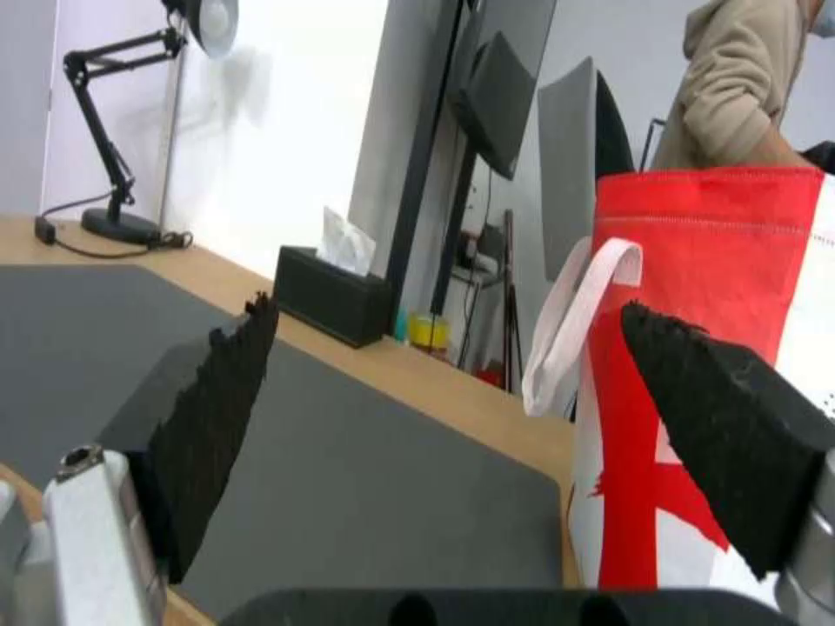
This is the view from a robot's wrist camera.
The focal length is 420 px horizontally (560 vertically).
The overall length of the black tissue box at <340, 303> works out to 23.4 cm.
The distance between the camera and the bag at <735, 242> comes out to 23.5 cm.
